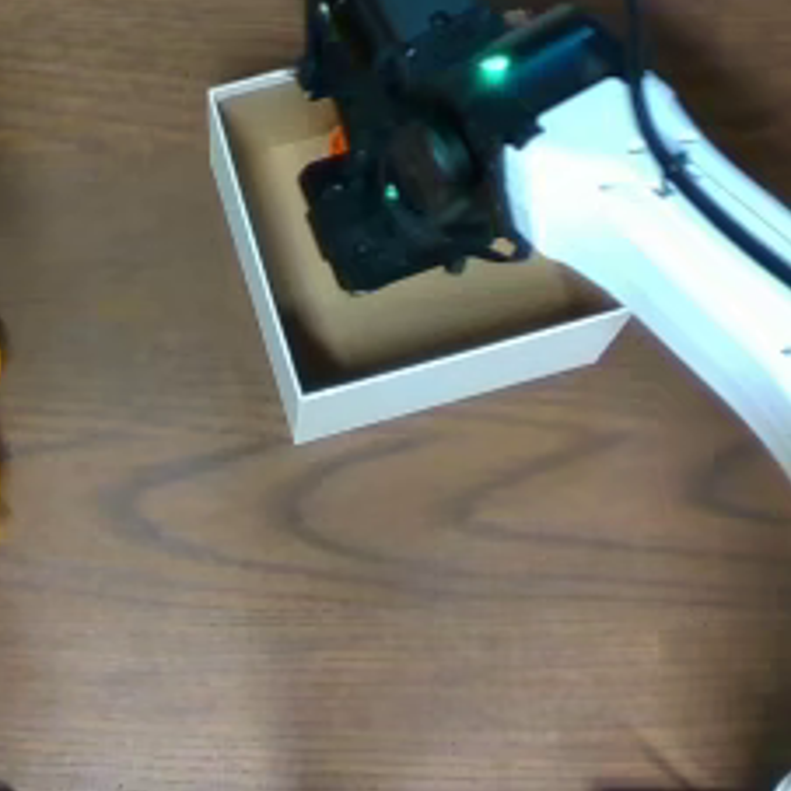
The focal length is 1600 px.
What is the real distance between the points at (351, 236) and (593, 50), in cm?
19.6
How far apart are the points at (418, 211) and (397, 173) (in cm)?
2.0
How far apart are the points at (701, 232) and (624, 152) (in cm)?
4.8
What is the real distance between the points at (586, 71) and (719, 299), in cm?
11.9
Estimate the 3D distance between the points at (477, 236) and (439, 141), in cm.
18.2
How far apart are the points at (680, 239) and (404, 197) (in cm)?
20.7
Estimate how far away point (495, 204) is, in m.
0.612
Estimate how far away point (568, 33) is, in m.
0.609
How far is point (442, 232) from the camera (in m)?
0.729
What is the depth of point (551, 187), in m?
0.569
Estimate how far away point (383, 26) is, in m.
0.680
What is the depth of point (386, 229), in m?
0.757
